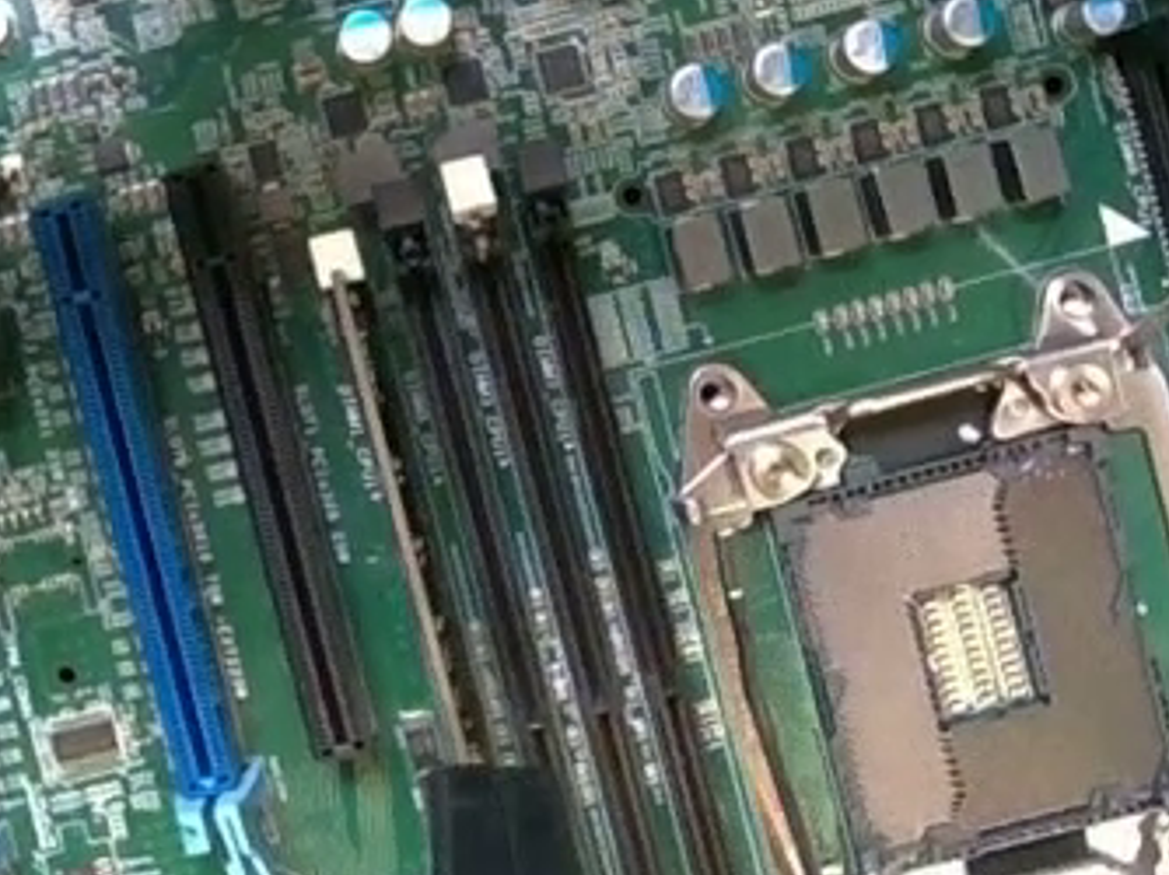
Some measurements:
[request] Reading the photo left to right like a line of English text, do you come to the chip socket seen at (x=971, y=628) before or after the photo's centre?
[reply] after
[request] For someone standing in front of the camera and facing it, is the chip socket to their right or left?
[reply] left
